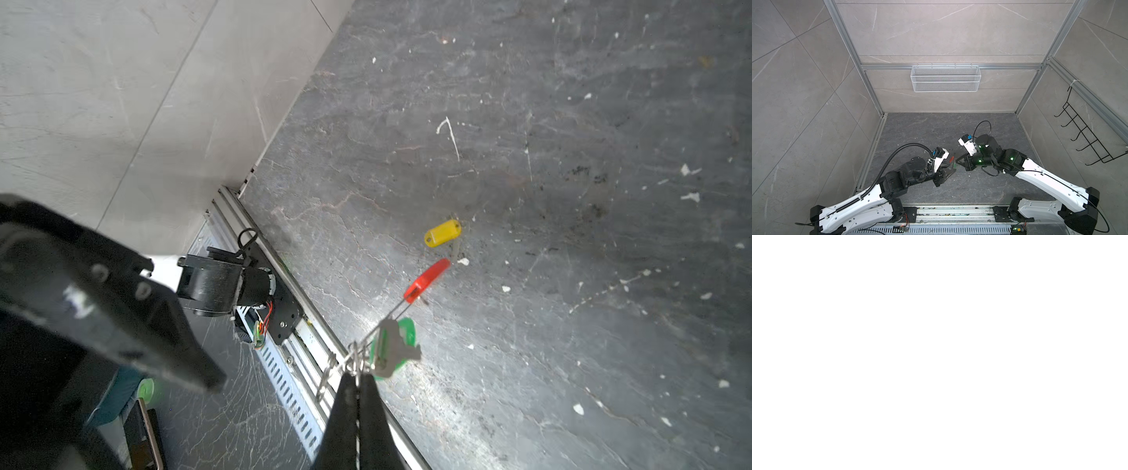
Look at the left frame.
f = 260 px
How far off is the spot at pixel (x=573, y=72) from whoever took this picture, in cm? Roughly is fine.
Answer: ~31 centimeters.
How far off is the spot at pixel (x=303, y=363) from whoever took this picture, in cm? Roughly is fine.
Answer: ~41 centimeters.
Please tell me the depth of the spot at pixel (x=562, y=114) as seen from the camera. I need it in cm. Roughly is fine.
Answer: ~30 centimeters.
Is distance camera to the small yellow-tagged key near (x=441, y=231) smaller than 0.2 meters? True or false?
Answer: False.
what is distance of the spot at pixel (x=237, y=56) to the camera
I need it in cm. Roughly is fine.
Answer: ~55 centimeters.
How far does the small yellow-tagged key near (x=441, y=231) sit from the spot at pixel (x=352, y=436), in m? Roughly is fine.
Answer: ~0.30 meters.
